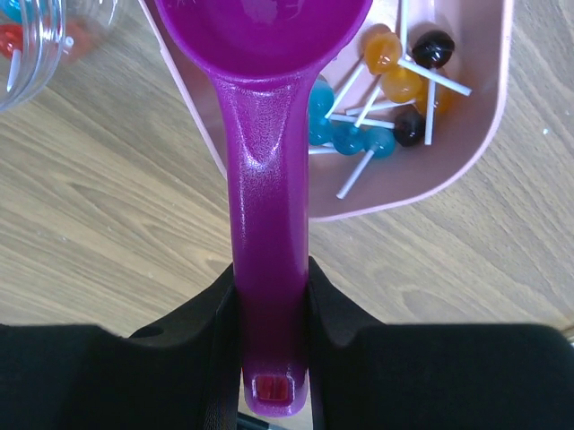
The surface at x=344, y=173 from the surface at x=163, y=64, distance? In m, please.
Around 0.094 meters.
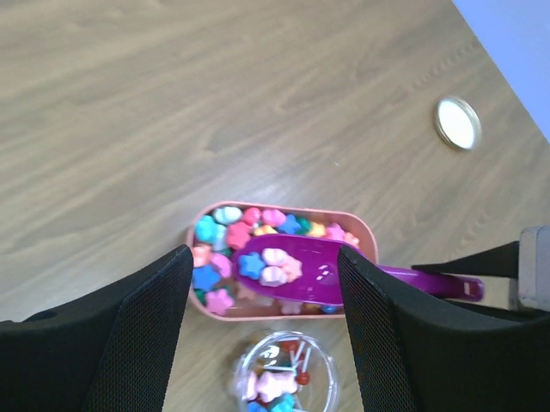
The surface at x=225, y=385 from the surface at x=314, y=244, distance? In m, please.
Around 0.151 meters.
